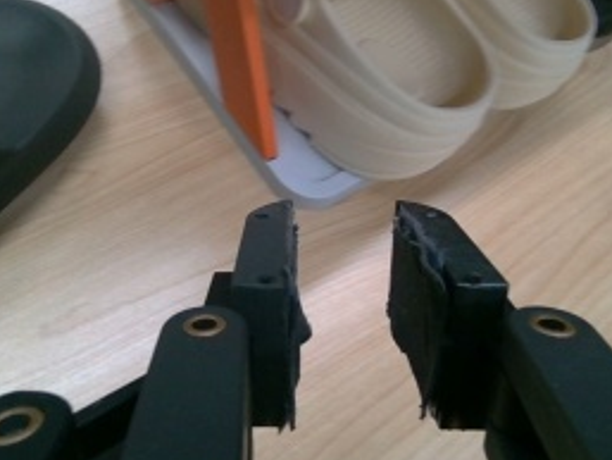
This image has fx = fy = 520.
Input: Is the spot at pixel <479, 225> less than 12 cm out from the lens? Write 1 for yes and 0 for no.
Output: 0
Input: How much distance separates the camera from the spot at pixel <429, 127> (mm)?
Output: 226
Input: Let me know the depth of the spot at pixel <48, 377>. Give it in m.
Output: 0.192
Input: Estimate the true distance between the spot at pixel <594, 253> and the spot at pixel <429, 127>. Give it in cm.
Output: 14.7
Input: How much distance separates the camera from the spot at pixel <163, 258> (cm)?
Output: 22.5
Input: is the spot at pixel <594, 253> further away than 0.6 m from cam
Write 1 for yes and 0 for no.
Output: 0
